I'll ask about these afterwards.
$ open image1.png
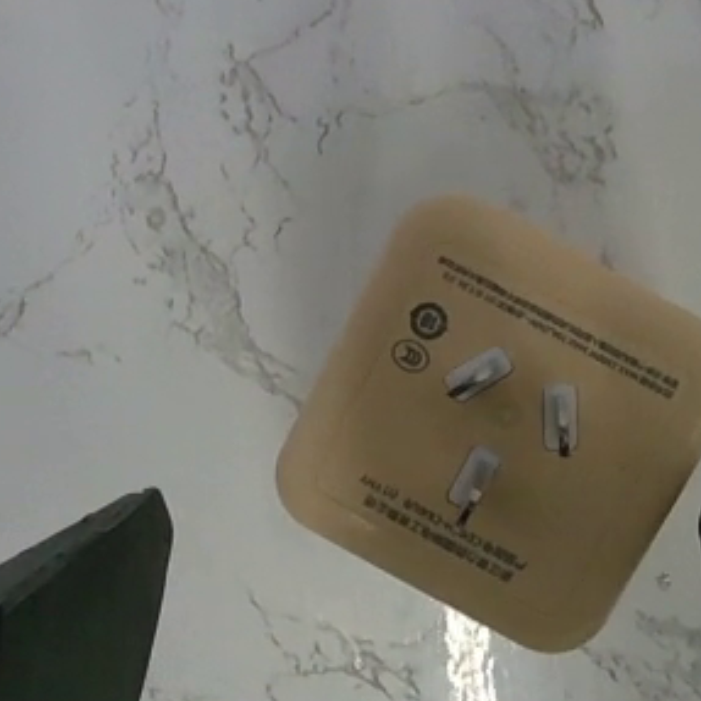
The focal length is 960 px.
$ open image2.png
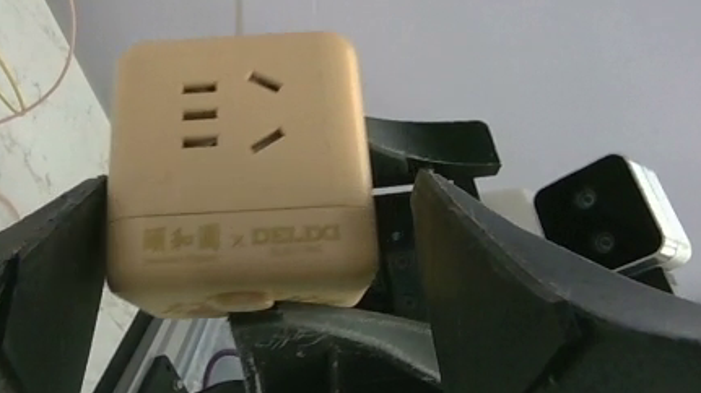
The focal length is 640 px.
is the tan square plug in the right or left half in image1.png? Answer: right
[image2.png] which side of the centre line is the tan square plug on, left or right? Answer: left
